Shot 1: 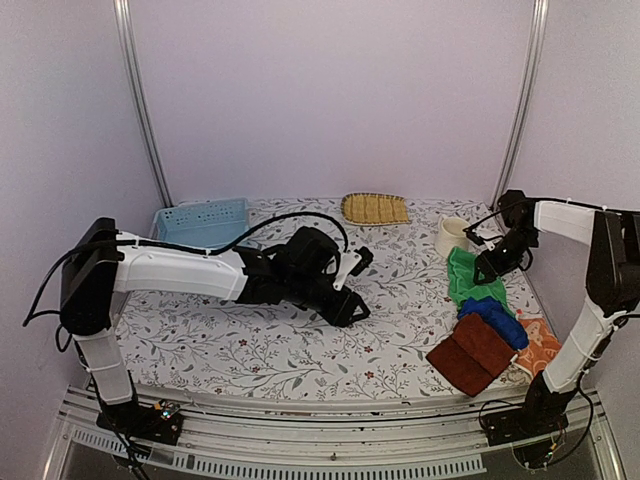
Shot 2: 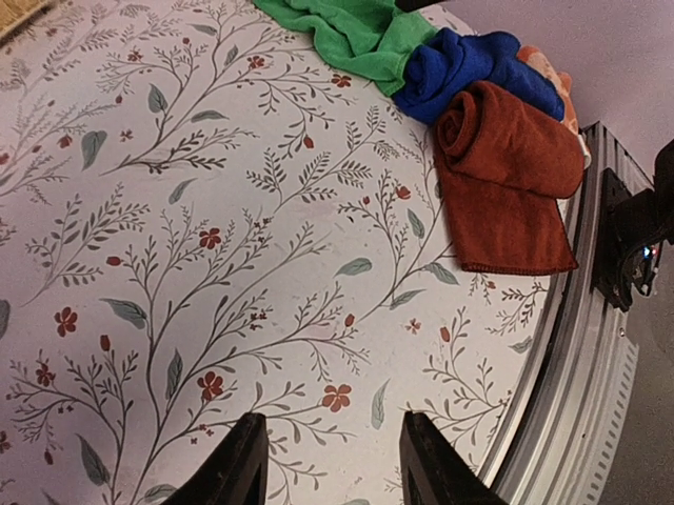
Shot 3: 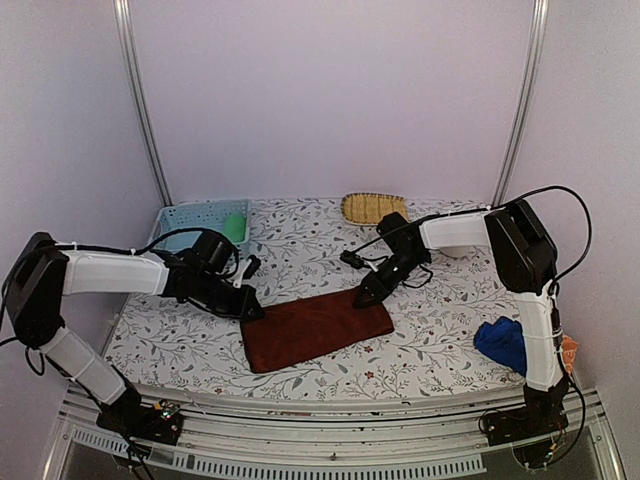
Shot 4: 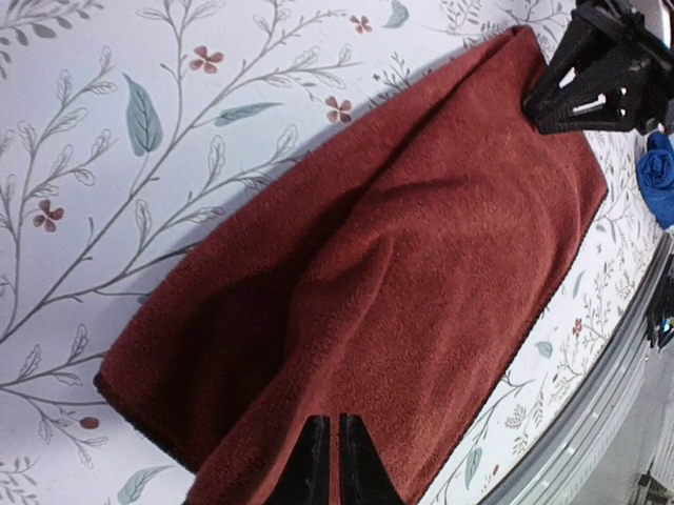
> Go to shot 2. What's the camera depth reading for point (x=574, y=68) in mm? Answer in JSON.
{"answer_mm": 397}
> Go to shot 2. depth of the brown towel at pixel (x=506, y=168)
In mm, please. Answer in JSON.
{"answer_mm": 274}
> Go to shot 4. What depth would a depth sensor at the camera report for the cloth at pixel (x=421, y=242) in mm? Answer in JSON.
{"answer_mm": 155}
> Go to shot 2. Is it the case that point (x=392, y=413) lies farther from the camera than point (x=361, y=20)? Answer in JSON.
{"answer": false}
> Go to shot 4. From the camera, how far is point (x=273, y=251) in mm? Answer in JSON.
{"answer_mm": 133}
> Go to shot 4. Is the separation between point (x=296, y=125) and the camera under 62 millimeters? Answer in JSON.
{"answer": false}
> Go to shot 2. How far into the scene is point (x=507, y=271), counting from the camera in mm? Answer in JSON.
{"answer_mm": 265}
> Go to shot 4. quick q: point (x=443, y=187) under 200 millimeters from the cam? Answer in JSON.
{"answer": true}
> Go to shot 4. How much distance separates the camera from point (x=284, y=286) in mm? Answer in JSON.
{"answer_mm": 135}
